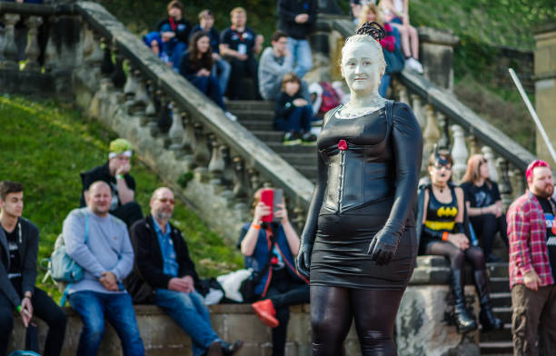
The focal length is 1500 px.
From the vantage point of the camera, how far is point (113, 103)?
21.3 metres

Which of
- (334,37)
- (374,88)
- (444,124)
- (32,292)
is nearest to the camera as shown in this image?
(374,88)

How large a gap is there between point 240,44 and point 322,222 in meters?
15.1

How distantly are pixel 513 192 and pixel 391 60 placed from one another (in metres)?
3.66

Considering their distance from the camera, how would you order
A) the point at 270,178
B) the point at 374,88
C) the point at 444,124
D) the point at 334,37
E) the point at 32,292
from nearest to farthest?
the point at 374,88
the point at 32,292
the point at 270,178
the point at 444,124
the point at 334,37

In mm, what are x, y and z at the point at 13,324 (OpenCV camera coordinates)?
(-2002, 1109, 11337)

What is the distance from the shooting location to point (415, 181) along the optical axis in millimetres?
7346

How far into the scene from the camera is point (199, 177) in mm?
18437

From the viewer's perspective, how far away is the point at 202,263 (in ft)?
52.2

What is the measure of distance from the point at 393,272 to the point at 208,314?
5.95 m

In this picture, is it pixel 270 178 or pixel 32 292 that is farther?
pixel 270 178

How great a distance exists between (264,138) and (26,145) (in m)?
3.22

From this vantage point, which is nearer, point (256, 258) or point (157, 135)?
point (256, 258)

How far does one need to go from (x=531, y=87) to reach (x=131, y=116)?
2129cm

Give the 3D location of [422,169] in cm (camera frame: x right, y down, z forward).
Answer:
(193, -12, 2003)

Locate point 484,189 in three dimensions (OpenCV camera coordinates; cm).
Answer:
(228, 13, 1656)

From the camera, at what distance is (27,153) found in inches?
732

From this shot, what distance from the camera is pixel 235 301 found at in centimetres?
1366

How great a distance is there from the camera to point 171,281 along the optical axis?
13.0 metres

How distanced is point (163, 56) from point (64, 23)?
1.63m

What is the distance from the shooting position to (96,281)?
12.5 m

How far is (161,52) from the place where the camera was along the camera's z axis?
76.3 feet
